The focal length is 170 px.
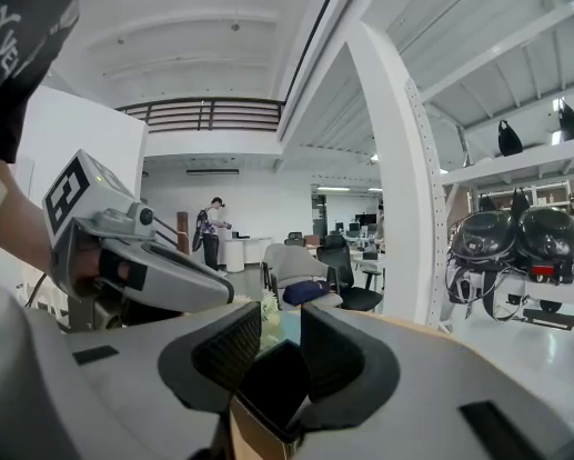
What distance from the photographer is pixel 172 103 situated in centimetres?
258.5

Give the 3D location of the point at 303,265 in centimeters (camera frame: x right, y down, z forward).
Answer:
(14.5, 30.3, 144.2)

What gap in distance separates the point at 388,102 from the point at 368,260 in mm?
1833

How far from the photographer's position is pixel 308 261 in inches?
57.18

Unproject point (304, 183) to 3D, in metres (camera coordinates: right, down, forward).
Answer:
(0.492, -1.264, 4.509)

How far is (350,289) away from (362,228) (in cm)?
350.3

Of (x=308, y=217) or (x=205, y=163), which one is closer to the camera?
(x=205, y=163)

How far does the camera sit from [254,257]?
4.069 metres

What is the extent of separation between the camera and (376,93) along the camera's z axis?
73.3 cm

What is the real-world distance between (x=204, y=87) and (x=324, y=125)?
5.281m

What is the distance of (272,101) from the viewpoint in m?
3.065

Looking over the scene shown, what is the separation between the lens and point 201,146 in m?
2.722

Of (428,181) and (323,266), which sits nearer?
(428,181)

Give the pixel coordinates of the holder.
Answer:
[278, 385]

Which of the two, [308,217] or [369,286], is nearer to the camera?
[369,286]

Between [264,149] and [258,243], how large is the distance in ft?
7.142

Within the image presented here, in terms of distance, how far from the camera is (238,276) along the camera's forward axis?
3.449 metres

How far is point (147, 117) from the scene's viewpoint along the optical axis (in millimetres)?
2463
